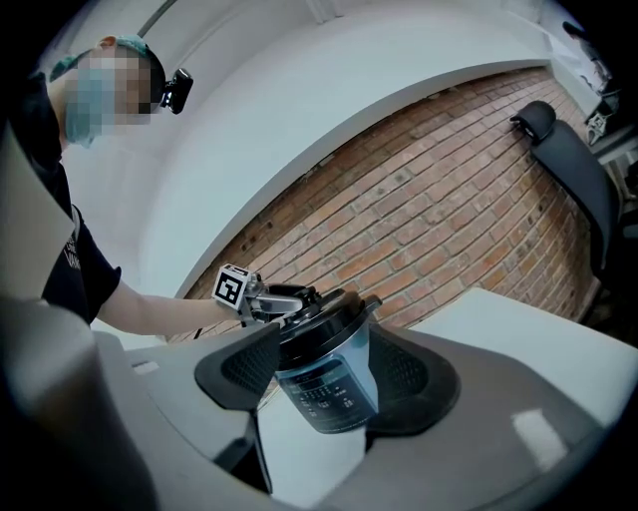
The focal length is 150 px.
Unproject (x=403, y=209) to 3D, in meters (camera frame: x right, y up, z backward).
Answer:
(0.278, 0.149, -0.464)

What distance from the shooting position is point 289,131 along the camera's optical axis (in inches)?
18.34

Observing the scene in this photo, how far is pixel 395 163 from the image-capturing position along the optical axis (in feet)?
1.548

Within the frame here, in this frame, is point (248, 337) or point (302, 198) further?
point (302, 198)

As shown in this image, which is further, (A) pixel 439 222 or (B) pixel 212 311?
(A) pixel 439 222

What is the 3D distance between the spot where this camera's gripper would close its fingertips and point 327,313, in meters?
0.155

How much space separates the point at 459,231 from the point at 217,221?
3.062 ft

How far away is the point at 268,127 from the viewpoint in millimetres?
504

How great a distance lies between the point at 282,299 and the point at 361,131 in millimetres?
625

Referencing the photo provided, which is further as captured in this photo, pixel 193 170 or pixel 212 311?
pixel 193 170

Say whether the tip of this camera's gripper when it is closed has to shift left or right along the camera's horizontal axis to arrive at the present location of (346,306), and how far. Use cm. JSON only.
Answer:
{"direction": "right", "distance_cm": 5.2}

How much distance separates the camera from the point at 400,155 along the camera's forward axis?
464 millimetres

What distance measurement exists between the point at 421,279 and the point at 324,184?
1.629ft

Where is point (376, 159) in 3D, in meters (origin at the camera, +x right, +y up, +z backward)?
(0.207, 0.353, -0.496)

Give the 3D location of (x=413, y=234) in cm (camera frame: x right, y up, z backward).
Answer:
(30.4, 6.2, -45.1)

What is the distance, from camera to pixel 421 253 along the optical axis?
44.0cm

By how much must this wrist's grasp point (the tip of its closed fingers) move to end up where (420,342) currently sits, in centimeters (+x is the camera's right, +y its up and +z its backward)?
(5.6, 0.8, 4.6)

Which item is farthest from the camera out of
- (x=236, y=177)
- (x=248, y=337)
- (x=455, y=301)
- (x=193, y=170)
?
(x=193, y=170)

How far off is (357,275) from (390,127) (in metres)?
0.608

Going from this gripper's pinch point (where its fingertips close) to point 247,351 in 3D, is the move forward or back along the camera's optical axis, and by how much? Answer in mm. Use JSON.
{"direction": "back", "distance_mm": 50}

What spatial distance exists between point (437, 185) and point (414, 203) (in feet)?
0.368

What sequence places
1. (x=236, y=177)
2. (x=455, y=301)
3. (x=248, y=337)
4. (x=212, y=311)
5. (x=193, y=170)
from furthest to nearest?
(x=193, y=170)
(x=236, y=177)
(x=455, y=301)
(x=212, y=311)
(x=248, y=337)

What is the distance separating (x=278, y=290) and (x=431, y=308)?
0.483m

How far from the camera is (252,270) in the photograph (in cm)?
68.9

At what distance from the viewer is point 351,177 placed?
0.530 meters

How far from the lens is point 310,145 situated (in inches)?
17.24

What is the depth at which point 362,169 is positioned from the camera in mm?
515
